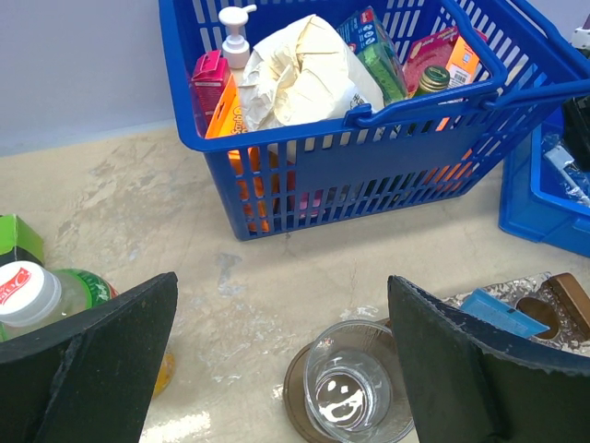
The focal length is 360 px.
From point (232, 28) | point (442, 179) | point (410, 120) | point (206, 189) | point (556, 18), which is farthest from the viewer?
point (556, 18)

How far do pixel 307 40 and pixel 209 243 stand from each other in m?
0.257

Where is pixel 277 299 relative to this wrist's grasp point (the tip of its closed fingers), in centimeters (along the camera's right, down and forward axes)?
(-1.9, 6.1, 26.2)

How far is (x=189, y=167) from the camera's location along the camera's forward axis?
0.503 metres

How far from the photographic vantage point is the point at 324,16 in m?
0.477

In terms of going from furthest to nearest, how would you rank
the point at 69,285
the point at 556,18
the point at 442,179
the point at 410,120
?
the point at 556,18 > the point at 442,179 > the point at 410,120 > the point at 69,285

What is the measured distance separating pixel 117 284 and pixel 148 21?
330mm

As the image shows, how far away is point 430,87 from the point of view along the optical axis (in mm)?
343

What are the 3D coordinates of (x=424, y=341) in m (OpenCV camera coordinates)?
(0.037, 0.034, 0.106)

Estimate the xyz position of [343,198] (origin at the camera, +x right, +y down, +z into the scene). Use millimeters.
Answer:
(49, -30, 418)

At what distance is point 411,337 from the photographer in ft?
0.384

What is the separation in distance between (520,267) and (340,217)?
239 mm

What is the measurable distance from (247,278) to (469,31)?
1.101ft

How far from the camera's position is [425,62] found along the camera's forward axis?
1.526 ft

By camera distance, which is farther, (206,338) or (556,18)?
(556,18)

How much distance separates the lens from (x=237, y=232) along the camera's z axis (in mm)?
417

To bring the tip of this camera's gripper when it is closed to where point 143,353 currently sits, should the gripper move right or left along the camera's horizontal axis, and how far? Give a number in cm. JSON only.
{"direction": "left", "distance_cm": 4.2}

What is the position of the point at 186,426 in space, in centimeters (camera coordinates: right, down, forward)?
(-10.8, 19.1, 33.7)

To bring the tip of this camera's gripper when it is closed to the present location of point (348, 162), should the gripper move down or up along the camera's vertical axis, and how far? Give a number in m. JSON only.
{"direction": "up", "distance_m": 0.084}

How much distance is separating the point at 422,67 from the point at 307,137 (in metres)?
0.282

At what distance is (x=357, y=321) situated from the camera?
0.266 meters

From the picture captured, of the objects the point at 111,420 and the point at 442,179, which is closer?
the point at 111,420

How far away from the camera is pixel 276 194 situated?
0.363m

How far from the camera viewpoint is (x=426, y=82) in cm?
34.3

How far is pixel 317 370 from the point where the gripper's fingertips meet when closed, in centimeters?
15.7

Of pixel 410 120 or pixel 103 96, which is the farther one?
pixel 103 96

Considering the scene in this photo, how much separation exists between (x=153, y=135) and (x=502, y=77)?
0.454 m
